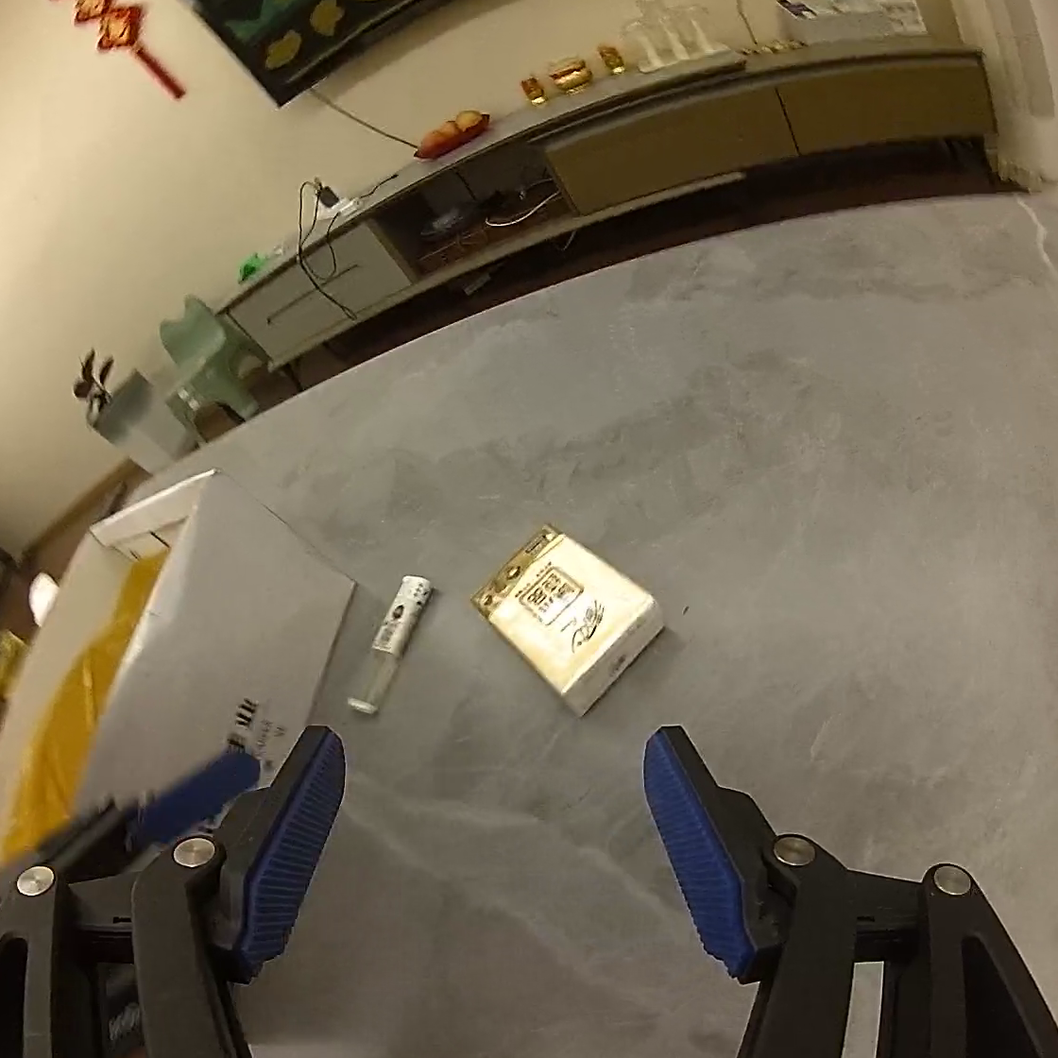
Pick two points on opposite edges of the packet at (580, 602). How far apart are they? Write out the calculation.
True size ≈ 5.3 cm
Edges: (524, 659), (615, 568)
Size in pixels = √((615 - 524)² + (659 - 568)²) = 129 px
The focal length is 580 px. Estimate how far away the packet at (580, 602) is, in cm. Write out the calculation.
Distance from the camera = focal length × true size / size in pixels = 580 × 5.3 / 129 = 23.8 cm
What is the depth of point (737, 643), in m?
0.219
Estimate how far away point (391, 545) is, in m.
0.369
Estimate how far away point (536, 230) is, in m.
1.258
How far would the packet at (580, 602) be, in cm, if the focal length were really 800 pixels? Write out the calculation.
Distance from the camera = focal length × true size / size in pixels = 800 × 5.3 / 129 = 32.9 cm
